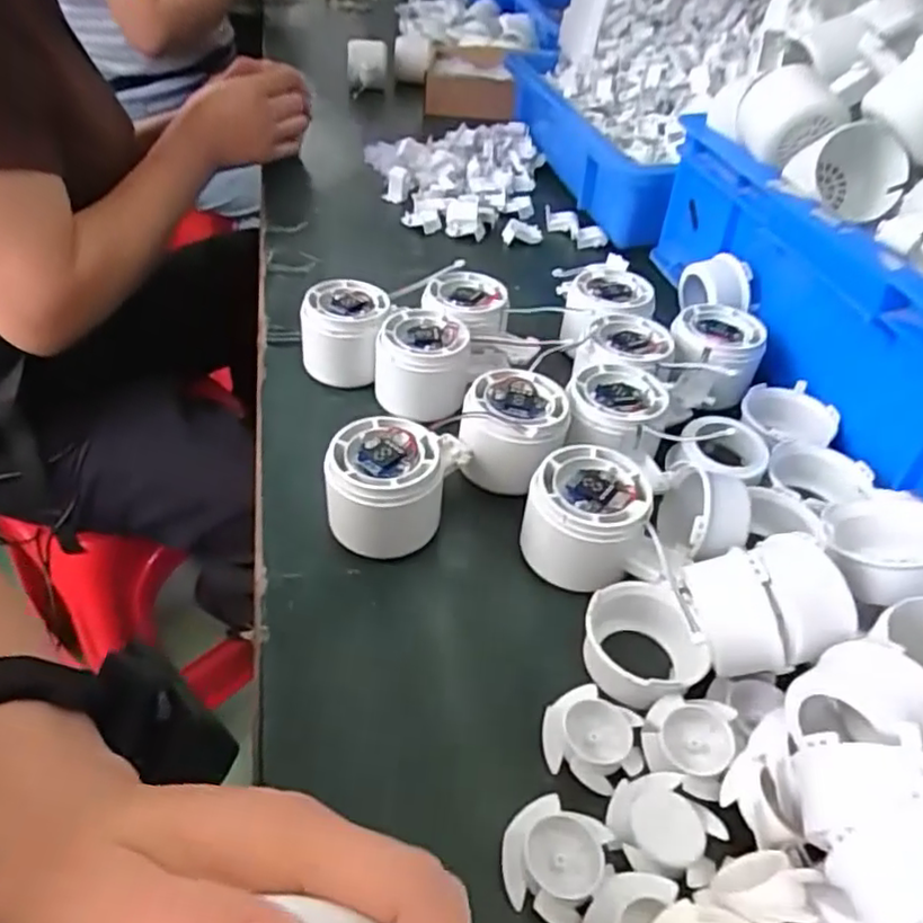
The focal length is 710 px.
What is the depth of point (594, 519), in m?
0.330
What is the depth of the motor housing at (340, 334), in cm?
48.0
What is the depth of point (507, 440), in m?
0.379
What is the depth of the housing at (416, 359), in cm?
45.8
